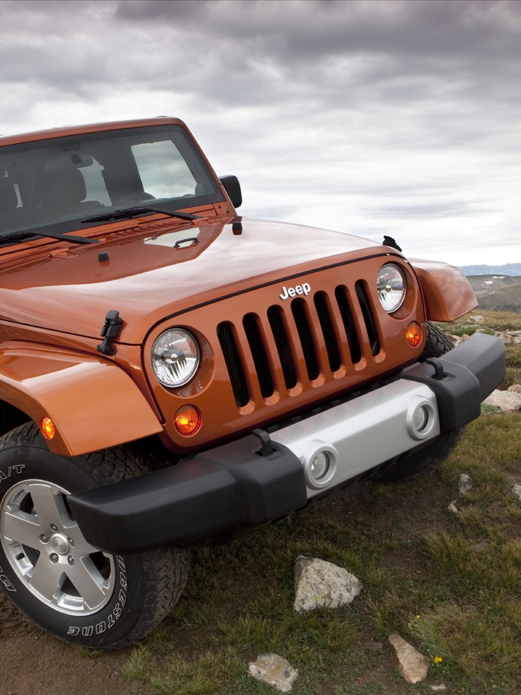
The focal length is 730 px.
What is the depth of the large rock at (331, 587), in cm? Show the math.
Endpoints: (294, 583), (360, 583)
Actual size ≈ 28.7 cm
Size in pixels = 360 - 294 = 66 px
Distance = focal length × actual size / size in pixels = 730 × 28.7 / 66 = 317.4 cm
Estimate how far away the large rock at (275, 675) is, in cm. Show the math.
Endpoints: (248, 663), (292, 685)
Actual size ≈ 18.7 cm
Size in pixels = √((292 - 248)² + (685 - 663)²) = 49 px
Distance = focal length × actual size / size in pixels = 730 × 18.7 / 49 = 278.6 cm
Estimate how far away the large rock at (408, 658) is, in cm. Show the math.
Endpoints: (388, 639), (427, 672)
Actual size ≈ 19.2 cm
Size in pixels = √((427 - 388)² + (672 - 639)²) = 51 px
Distance = focal length × actual size / size in pixels = 730 × 19.2 / 51 = 274.8 cm
